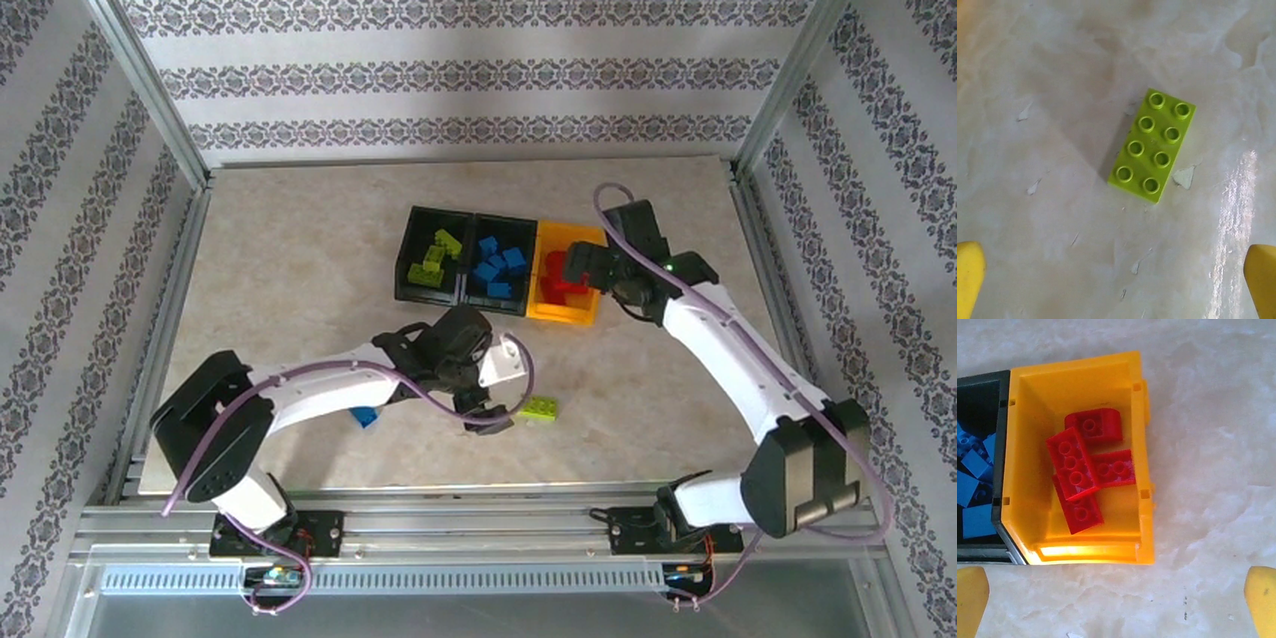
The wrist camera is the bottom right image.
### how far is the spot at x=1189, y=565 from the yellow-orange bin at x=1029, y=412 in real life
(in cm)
21.3 cm

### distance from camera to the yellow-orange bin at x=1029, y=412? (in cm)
24.7 cm

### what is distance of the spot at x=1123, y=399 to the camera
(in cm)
28.1 cm

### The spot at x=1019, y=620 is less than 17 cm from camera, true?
no

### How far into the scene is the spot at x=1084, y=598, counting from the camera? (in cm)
26.4 cm

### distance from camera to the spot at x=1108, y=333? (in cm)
32.2 cm

